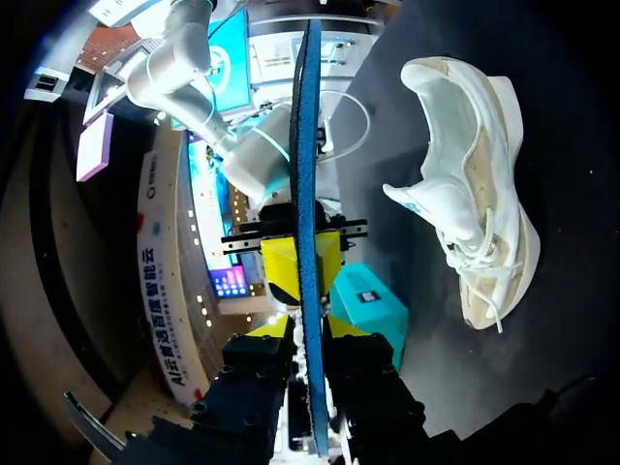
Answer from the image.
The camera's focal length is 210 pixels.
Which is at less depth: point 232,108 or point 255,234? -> Point 255,234 is in front.
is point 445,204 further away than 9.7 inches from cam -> No
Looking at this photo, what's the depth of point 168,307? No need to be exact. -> 177 inches or so.
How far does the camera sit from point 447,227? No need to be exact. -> The depth is 5 inches.
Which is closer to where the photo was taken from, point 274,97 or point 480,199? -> Closer: point 480,199
